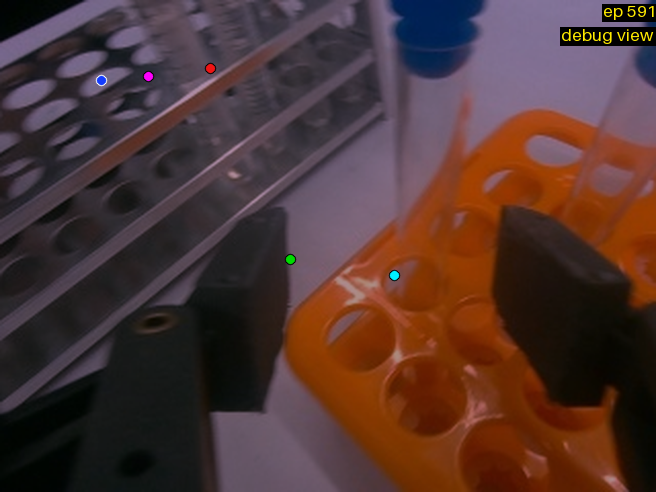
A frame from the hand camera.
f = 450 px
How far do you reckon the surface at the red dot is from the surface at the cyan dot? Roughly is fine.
Around 105 millimeters
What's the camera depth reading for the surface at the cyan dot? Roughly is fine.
Around 126 millimeters
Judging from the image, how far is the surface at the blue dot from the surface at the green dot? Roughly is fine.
Around 102 millimeters
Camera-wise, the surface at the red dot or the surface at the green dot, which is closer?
The surface at the red dot
